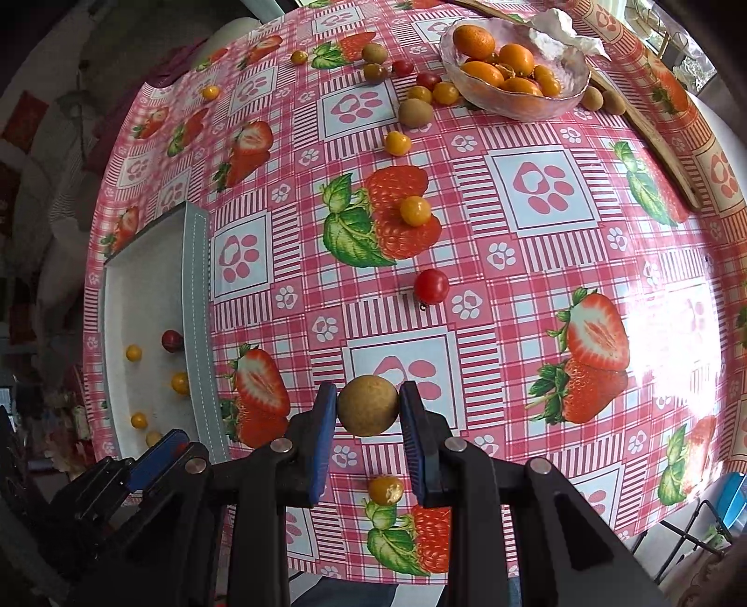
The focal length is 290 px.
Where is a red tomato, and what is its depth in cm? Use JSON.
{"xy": [432, 286], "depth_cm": 16.8}
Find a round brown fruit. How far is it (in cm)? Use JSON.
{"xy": [369, 405], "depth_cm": 11.0}
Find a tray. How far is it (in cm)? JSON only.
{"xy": [154, 280], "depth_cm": 27.1}
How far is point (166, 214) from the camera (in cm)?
23.4
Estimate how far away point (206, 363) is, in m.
0.224
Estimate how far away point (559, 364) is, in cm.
15.5
